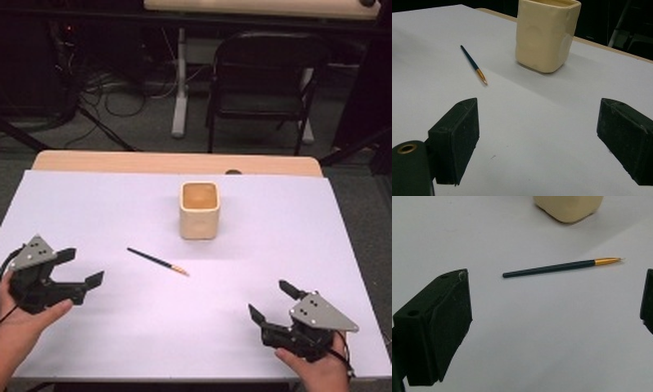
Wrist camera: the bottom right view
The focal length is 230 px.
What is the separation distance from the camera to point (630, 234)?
311mm

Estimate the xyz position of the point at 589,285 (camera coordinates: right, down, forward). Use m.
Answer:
(0.075, -0.010, 0.252)

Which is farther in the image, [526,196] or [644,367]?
[526,196]

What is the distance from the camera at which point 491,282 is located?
248 millimetres

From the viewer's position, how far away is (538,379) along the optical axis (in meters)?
0.189

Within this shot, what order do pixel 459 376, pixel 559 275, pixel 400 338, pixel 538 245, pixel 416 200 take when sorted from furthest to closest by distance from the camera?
1. pixel 416 200
2. pixel 538 245
3. pixel 559 275
4. pixel 459 376
5. pixel 400 338

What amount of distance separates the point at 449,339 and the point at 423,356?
0.012 metres

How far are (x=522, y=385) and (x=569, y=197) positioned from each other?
0.220 metres

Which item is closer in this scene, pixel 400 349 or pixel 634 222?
pixel 400 349

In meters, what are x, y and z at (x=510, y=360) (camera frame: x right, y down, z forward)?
(-0.009, 0.056, 0.198)

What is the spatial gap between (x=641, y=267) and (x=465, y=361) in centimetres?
22.6

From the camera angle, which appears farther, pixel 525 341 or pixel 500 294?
pixel 500 294

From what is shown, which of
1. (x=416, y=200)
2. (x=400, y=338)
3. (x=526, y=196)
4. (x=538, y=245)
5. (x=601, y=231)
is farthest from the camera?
(x=526, y=196)

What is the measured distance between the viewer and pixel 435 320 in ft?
0.245

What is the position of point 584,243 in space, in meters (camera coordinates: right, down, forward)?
(0.081, -0.066, 0.294)

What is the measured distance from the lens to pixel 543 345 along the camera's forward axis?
8.15 inches

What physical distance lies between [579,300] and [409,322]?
19.1cm

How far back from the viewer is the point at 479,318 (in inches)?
8.72

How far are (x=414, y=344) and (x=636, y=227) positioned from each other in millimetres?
339

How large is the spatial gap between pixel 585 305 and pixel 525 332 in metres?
0.070

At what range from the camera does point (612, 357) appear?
202mm

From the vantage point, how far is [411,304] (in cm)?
7.8

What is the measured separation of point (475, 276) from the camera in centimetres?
25.2
